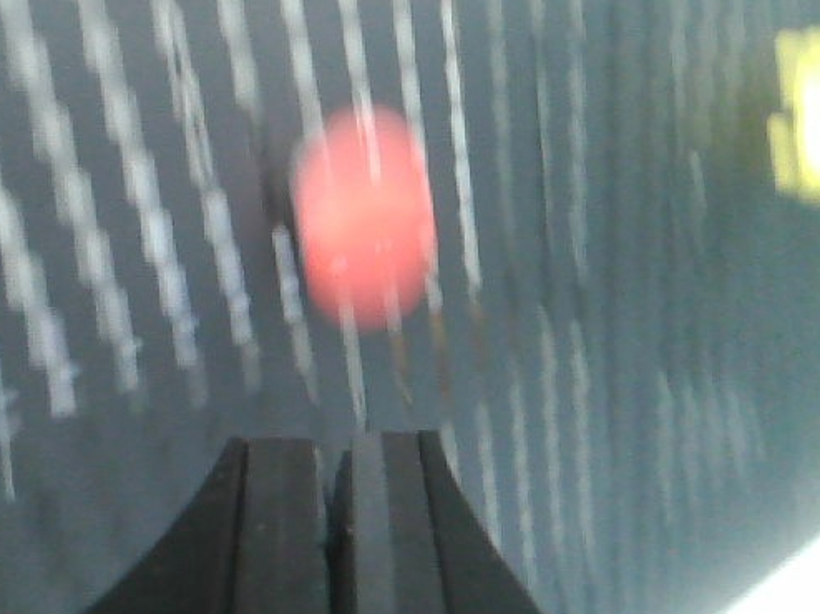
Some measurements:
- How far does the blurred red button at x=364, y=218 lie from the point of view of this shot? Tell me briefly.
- 8.0 inches from the camera.
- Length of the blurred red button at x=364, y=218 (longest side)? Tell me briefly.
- 2.6 inches, roughly.
